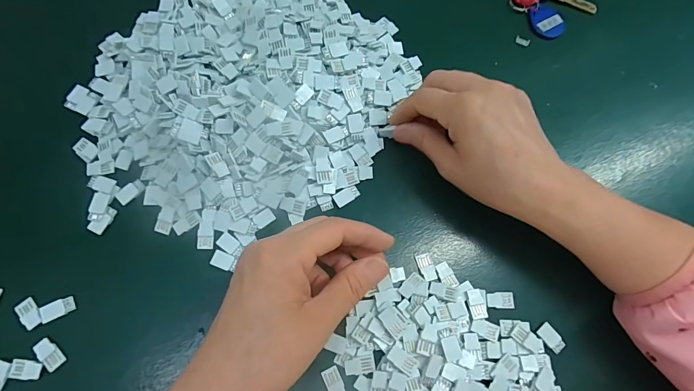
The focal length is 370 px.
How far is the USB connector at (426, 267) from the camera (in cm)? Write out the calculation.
Opposite edges: (421, 254), (432, 281)
True span ≈ 2.2 cm
Apparent span = sqrt((432 - 421)^2 + (281 - 254)^2) = 29 px
Distance from the camera = focal length * true span / apparent span = 370 * 2.2 / 29 = 28.1 cm
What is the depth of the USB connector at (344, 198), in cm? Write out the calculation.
Opposite edges: (335, 202), (357, 189)
True span ≈ 2.1 cm
Apparent span = sqrt((357 - 335)^2 + (202 - 189)^2) = 26 px
Distance from the camera = focal length * true span / apparent span = 370 * 2.1 / 26 = 29.9 cm
